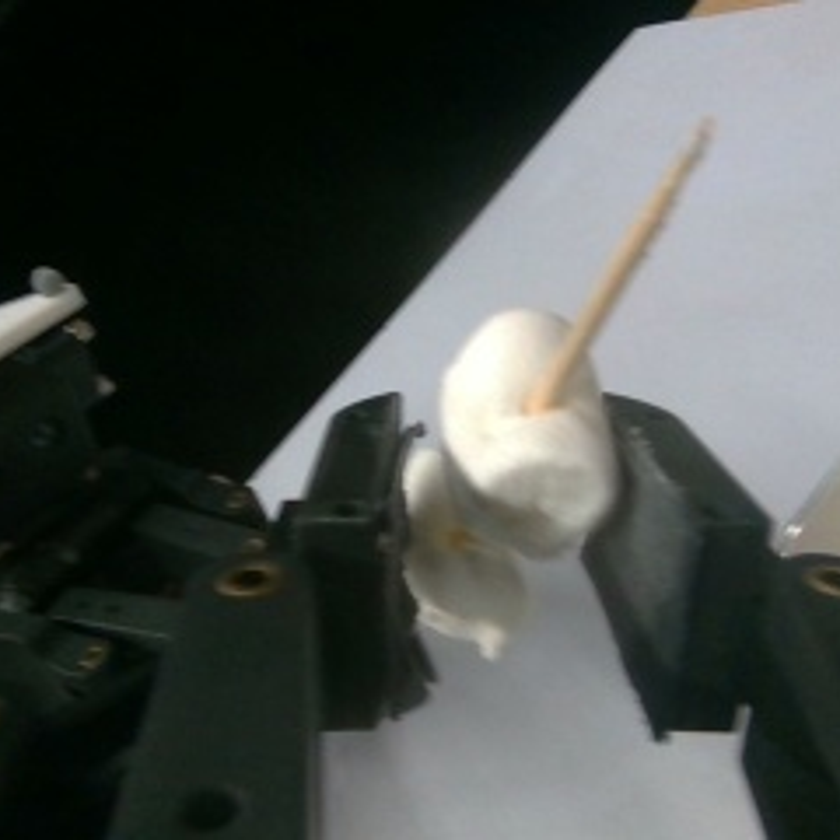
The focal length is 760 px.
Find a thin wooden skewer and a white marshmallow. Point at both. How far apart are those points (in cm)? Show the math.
Thin wooden skewer: pixel (544, 393), depth ≈ 9.2 cm
White marshmallow: pixel (533, 467), depth ≈ 8.9 cm
Gap in the image plane ≈ 0.9 cm
Depth gap = 9.2 - 8.9 = 0.3 cm
Distance = √(gap in the image plane² + depth gap²) = √(0.9² + 0.3²) = 0.9 cm
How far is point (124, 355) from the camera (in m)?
0.966
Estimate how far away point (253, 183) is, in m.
0.954
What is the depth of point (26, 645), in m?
0.157
